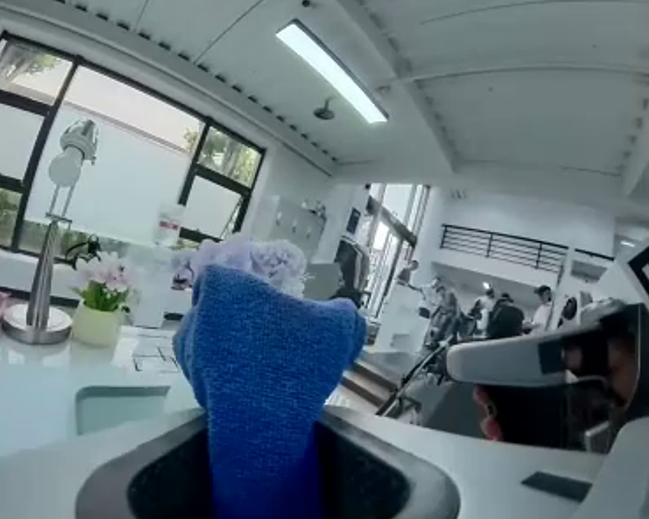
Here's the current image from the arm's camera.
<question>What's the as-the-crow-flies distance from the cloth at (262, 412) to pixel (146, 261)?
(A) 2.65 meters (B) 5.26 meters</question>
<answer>(A) 2.65 meters</answer>
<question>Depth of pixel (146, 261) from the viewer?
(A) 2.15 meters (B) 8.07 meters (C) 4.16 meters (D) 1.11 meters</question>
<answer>(A) 2.15 meters</answer>
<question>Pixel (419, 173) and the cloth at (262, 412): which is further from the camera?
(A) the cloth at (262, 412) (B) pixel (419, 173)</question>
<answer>(B) pixel (419, 173)</answer>
